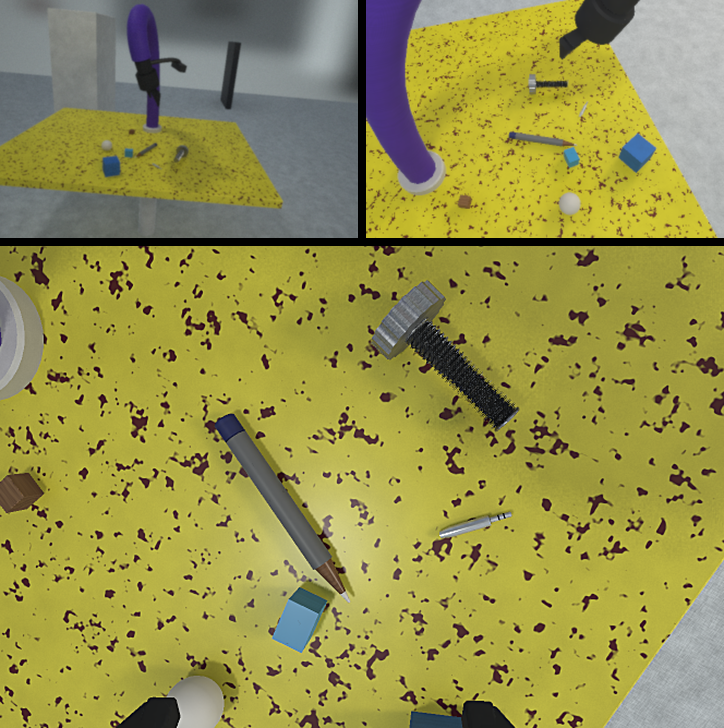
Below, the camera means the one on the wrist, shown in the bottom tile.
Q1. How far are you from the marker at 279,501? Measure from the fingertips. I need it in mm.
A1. 226 millimeters

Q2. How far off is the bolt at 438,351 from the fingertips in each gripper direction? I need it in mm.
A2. right 52 millimeters, up 27 millimeters, forward 218 millimeters

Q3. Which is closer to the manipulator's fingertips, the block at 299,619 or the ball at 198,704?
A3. the block

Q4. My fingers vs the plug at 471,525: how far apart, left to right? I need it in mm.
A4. right 77 millimeters

